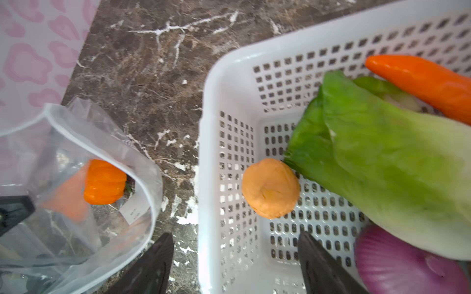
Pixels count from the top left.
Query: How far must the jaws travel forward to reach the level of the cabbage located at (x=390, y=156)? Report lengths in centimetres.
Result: 3.3 cm forward.
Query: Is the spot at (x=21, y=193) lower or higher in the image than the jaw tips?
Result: In the image, the spot at (x=21, y=193) appears higher than the jaw tips.
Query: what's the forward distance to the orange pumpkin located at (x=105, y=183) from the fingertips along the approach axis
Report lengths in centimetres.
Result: About 15.5 cm along the axis.
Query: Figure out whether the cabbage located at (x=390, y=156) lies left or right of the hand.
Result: The answer is right.
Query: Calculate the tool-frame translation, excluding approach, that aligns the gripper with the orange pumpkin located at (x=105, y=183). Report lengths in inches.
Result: The gripper should go 8.1 in left and 3.2 in down.
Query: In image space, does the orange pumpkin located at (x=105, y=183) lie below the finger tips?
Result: No.
